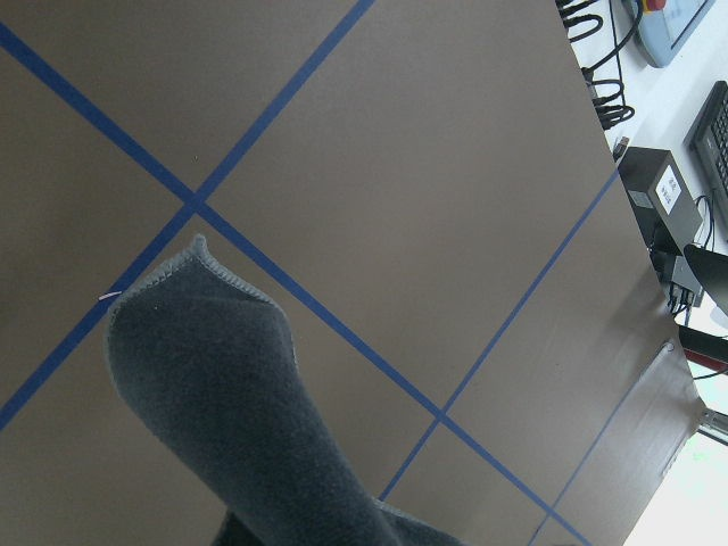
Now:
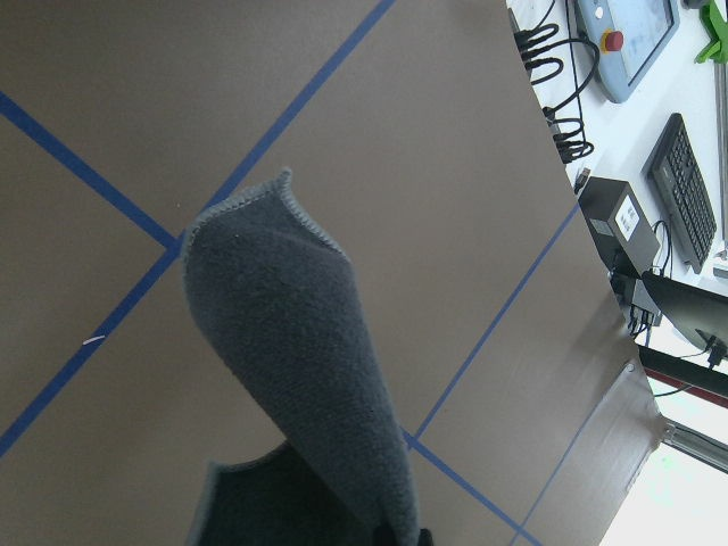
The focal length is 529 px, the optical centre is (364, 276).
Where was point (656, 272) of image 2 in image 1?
[698, 247]
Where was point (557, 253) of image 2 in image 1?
[594, 222]
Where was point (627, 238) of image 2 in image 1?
[668, 211]
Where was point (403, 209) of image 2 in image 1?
[431, 170]
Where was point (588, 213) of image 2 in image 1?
[627, 183]
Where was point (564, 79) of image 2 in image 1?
[603, 36]
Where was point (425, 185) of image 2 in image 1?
[455, 145]
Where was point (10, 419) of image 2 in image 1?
[28, 374]
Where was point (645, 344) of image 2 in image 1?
[684, 324]
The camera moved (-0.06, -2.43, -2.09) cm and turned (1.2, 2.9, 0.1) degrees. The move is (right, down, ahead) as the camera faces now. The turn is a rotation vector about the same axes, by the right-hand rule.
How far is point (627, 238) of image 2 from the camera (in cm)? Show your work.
In image 1: (668, 211)
Lens distortion: small
Without the rotation = (668, 211) rotated by (-1.2, -2.9, -0.1) degrees = (633, 223)
Parallax in y = 223 - 238 = -15 px
Pixels from centre = 223 - 276 = -53 px
Depth = (focal length · move down - pixels from centre · move ahead) / parallax = (529 · (-2.43) - (-53) · (-2.09)) / (-15) = (-1285.47 - 110.77) / (-15) = -1396.24 / (-15) = 93.1 cm
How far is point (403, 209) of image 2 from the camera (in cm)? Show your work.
In image 1: (431, 170)
Lens distortion: small
Without the rotation = (431, 170) rotated by (-1.2, -2.9, -0.1) degrees = (404, 182)
Parallax in y = 182 - 209 = -27 px
Pixels from centre = 182 - 276 = -94 px
Depth = (focal length · move down - pixels from centre · move ahead) / parallax = (529 · (-2.43) - (-94) · (-2.09)) / (-27) = (-1285.47 - 196.46) / (-27) = -1481.93 / (-27) = 54.9 cm
